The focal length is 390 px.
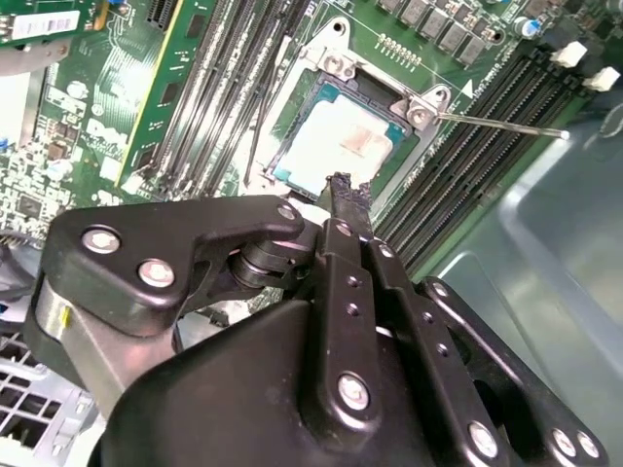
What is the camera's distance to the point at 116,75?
0.176 meters

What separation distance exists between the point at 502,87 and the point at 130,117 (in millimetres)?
176

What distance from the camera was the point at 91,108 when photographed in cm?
18.4

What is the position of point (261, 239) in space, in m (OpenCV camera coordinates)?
(-0.013, 0.002, 0.105)

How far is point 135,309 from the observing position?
0.065m

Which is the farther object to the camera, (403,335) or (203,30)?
(203,30)

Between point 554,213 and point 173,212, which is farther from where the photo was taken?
point 554,213

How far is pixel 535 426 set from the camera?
8.1cm

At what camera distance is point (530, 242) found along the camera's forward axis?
0.181 metres

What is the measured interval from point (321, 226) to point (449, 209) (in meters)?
0.106

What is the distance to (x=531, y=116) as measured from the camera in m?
0.181

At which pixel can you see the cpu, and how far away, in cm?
[336,146], 18.4 cm

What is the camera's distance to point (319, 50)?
0.168 m

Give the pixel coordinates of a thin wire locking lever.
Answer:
[506,125]

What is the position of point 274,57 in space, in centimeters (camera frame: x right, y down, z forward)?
(-1.5, -7.7, 17.0)

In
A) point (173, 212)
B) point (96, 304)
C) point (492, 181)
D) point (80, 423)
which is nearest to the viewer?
point (96, 304)

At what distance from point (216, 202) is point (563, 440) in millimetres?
95

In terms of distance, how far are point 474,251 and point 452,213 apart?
24 millimetres

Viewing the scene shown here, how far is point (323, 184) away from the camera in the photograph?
0.644ft
